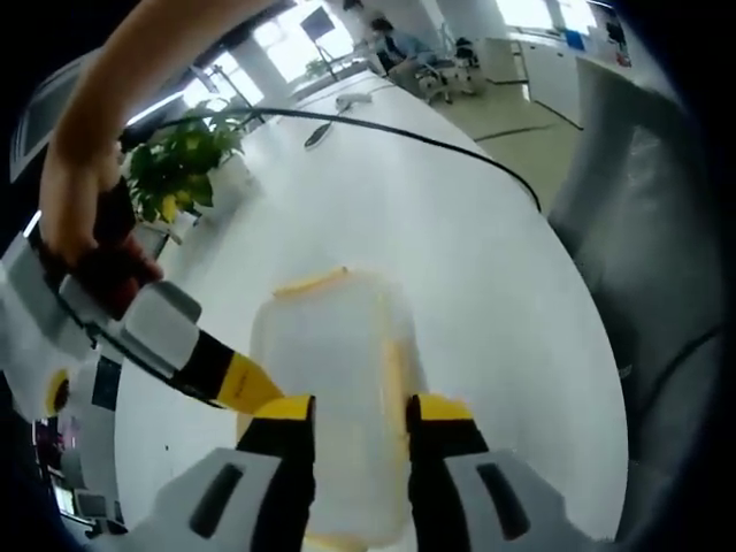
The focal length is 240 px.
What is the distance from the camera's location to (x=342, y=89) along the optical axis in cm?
94.3

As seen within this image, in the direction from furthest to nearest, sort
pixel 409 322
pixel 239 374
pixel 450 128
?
pixel 450 128
pixel 409 322
pixel 239 374

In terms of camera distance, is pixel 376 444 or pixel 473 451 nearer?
pixel 473 451

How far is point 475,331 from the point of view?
177 mm

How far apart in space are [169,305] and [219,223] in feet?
1.972

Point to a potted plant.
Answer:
[184, 161]

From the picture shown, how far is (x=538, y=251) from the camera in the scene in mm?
183

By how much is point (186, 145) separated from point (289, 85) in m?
2.978

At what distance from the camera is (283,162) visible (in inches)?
22.38

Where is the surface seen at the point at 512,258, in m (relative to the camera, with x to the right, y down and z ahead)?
(0.137, -0.025, 0.192)

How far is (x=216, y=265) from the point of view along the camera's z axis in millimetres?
431

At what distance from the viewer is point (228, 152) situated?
1.577 ft

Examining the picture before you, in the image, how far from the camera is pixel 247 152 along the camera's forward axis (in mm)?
943

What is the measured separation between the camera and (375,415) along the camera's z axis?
0.577ft

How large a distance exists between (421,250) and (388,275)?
43 mm

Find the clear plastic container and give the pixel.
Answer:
(334, 391)

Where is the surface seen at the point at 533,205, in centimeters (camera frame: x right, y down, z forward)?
(18.6, -8.8, 20.8)

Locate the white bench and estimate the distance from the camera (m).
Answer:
(460, 253), 0.219 m

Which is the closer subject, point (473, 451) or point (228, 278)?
point (473, 451)

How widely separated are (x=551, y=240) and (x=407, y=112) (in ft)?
1.484

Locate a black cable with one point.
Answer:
(451, 147)

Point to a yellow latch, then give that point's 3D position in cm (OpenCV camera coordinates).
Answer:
(313,280), at (-5.8, -0.6, 28.1)
